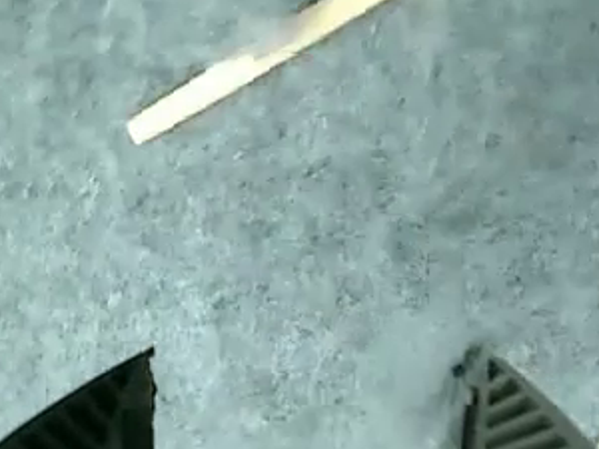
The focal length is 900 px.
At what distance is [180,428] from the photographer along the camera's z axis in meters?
0.186

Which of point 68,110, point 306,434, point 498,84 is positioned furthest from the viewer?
point 306,434

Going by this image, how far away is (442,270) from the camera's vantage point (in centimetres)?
18.6

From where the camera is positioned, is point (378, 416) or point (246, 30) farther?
point (378, 416)

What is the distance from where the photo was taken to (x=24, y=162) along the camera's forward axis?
0.152 m

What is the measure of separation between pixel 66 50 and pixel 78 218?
0.031 metres

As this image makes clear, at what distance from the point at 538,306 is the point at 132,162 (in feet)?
0.305

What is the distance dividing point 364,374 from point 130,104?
7.8 centimetres

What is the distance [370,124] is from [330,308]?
3.9 centimetres

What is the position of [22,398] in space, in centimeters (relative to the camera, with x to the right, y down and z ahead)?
(-5.5, 3.4, 17.3)

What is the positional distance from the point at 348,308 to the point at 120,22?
0.074 m

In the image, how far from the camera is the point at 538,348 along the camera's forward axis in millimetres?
202

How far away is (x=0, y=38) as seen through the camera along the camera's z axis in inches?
5.56

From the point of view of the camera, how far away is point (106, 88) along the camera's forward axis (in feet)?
0.491

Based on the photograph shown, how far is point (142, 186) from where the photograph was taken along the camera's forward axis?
160 mm

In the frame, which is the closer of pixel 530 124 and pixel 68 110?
pixel 68 110

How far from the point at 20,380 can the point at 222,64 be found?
0.073 metres

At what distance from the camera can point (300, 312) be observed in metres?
0.181

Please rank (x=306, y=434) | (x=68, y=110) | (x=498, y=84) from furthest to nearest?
(x=306, y=434) → (x=498, y=84) → (x=68, y=110)

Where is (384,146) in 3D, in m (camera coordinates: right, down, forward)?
(0.016, -0.014, 0.169)

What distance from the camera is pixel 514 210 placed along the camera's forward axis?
0.602 ft

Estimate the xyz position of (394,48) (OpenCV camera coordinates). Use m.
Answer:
(0.016, -0.031, 0.161)
